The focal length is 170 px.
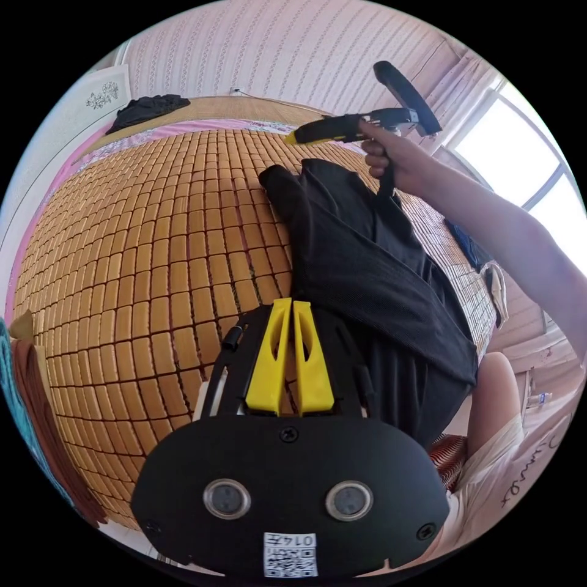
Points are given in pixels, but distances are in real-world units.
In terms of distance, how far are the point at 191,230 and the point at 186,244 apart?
0.025 metres

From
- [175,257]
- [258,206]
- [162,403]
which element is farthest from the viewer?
[258,206]

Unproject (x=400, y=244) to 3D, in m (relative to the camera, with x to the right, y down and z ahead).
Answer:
(0.233, -0.123, 0.332)

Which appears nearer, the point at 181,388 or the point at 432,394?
the point at 181,388

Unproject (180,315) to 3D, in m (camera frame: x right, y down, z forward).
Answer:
(-0.124, 0.017, 0.159)

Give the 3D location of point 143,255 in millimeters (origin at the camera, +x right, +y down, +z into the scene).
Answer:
(-199, -57, 167)

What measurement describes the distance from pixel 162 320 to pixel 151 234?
5.19 inches

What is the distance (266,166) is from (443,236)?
0.673 meters

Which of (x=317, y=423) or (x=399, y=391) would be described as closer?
(x=317, y=423)

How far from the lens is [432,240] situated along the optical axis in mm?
433

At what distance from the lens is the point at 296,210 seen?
0.231m

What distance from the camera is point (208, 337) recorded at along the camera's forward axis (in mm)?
161

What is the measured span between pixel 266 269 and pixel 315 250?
70 millimetres

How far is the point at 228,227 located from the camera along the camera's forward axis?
218mm

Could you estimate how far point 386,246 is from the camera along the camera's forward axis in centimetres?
30.7

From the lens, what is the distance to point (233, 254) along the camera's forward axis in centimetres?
20.4

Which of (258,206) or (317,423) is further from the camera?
(258,206)

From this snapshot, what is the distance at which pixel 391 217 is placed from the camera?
0.346 metres

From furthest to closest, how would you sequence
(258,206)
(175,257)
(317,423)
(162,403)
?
(258,206) → (175,257) → (162,403) → (317,423)

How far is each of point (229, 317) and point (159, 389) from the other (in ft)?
0.358

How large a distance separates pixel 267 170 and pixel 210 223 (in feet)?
0.488

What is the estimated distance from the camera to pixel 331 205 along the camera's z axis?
29.4cm

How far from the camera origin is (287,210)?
239 millimetres
